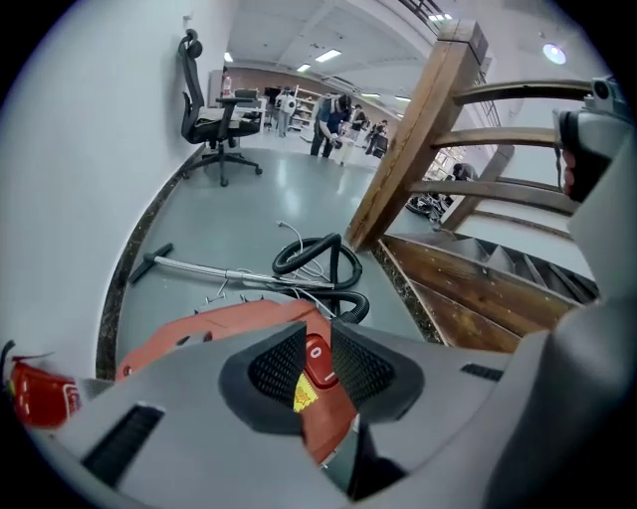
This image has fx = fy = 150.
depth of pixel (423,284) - 65.5 centimetres
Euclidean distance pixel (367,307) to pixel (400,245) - 53.8 centimetres
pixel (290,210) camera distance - 102.2 centimetres
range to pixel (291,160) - 176.2 centimetres
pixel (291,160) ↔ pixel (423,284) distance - 196.0 centimetres
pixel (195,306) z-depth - 46.3 centimetres
